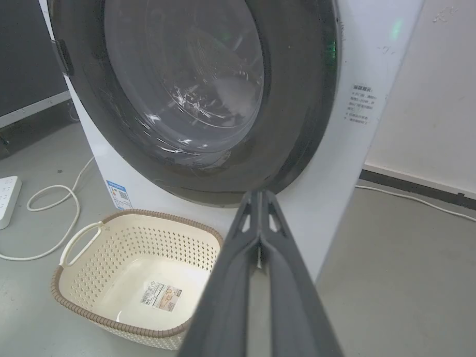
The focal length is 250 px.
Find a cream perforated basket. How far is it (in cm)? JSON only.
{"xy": [131, 282], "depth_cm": 60.5}
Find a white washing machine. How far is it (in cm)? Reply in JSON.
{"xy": [230, 89], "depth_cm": 41.0}
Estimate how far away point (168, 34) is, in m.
0.40
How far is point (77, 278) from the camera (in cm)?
50.7
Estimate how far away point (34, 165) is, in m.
0.96
